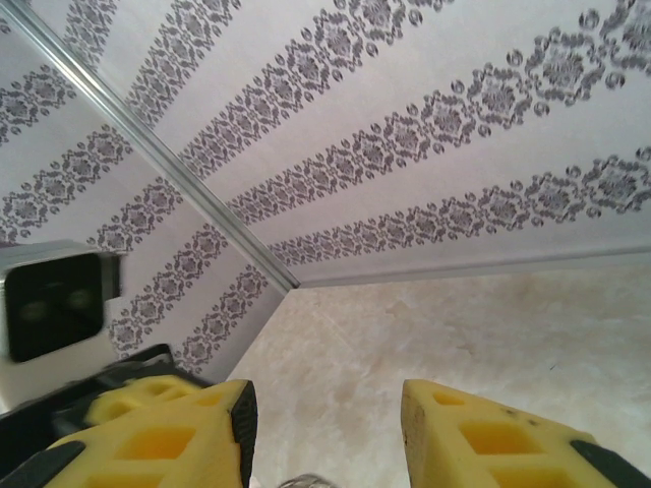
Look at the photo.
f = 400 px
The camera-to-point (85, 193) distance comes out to 74 cm.
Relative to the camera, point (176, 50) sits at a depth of 58 cm.
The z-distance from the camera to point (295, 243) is 83 cm.
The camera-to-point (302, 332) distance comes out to 74 cm.
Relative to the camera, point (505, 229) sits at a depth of 50 cm.
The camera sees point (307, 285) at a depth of 90 cm.
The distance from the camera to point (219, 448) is 7 cm.
